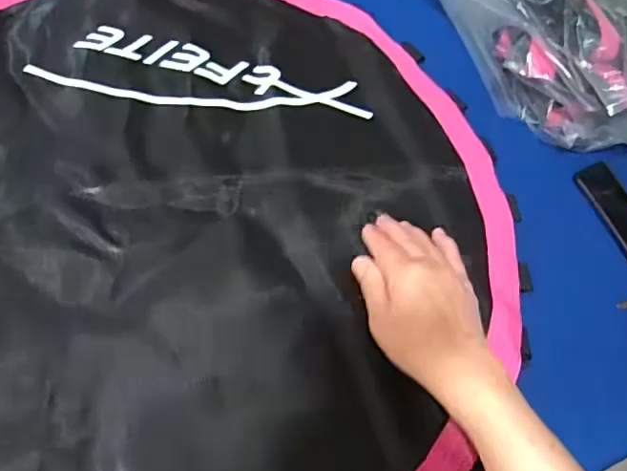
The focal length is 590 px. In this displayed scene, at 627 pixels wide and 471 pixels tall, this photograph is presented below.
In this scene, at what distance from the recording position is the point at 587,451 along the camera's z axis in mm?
515

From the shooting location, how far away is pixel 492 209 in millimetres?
600

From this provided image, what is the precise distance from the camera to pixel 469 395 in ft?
1.344

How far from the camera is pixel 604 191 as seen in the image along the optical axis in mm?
725

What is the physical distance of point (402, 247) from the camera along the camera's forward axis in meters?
0.486

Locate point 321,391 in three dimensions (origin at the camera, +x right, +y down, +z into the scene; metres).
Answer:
(0.007, 0.124, 0.460)

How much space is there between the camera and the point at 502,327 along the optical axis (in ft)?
1.669

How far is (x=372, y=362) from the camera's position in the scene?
483 millimetres

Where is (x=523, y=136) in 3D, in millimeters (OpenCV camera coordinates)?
(261, -133, 701)

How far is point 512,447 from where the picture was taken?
0.382 metres

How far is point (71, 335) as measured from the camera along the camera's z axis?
423mm
